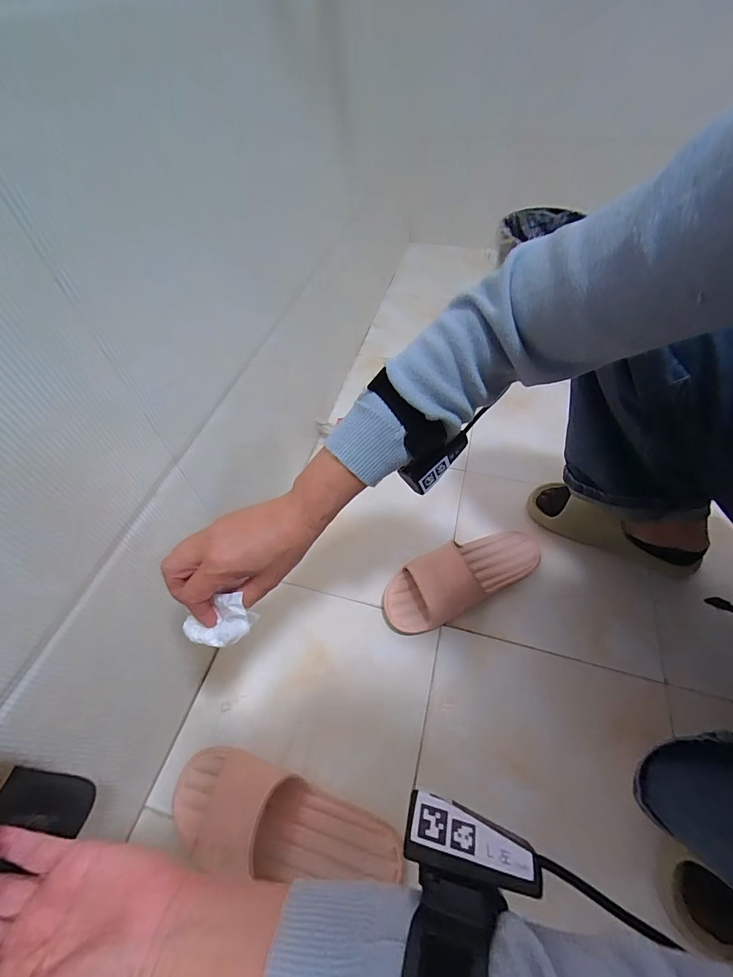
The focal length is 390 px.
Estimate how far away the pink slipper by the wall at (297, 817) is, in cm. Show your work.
Opposite edges: (172, 801), (402, 840)
Physical span ≈ 25.1 cm
Span in the image = √((402 - 172)² + (840 - 801)²) = 233 px
Distance from the camera = focal length × physical span / span in the image = 390 × 25.1 / 233 = 42.0 cm
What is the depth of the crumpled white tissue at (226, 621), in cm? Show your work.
Opposite edges: (184, 634), (242, 593)
Physical span ≈ 6.1 cm
Span in the image = √((242 - 184)² + (634 - 593)²) = 71 px
Distance from the camera = focal length × physical span / span in the image = 390 × 6.1 / 71 = 33.5 cm
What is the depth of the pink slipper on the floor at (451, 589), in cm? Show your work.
Opposite edges: (383, 616), (535, 541)
Physical span ≈ 25.7 cm
Span in the image = √((535 - 383)² + (616 - 541)²) = 169 px
Distance from the camera = focal length × physical span / span in the image = 390 × 25.7 / 169 = 59.3 cm
